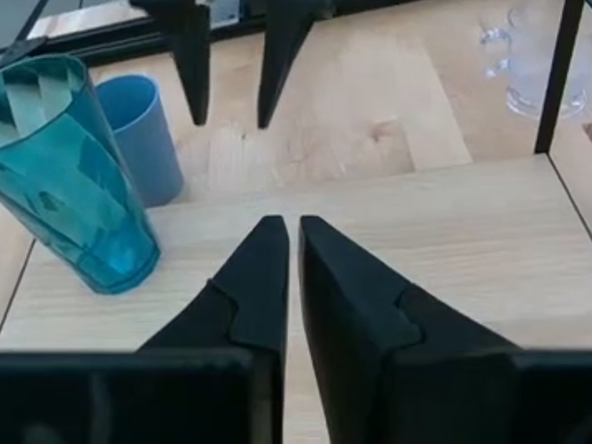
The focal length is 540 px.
Relative to the blue cup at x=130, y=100, does the tall teal translucent faceted tumbler belong to the foreground or the background of the shot? Return JSON. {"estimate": "the foreground"}
If the two objects were slid sideways until they lined up along the camera's line of sight, which would be blocked from view, the tall teal translucent faceted tumbler or the blue cup? Return JSON. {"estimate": "the blue cup"}
Which side of the frame, right or left, holds the blue cup? Return JSON. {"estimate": "left"}
